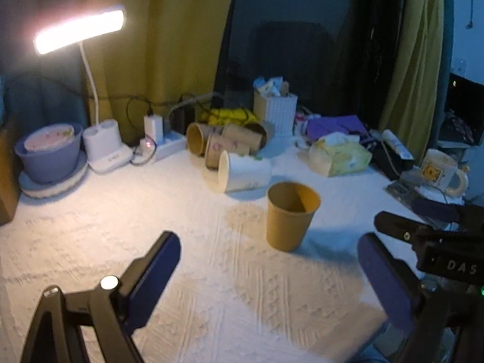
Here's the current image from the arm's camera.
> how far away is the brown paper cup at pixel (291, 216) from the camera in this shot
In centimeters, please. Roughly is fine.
Maybe 27 cm.
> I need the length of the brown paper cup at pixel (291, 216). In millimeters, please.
Maybe 97 mm.
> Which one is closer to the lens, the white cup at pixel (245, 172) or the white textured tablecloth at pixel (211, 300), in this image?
The white textured tablecloth, I think.
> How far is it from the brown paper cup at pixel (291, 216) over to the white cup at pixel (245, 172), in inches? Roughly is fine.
roughly 6 in
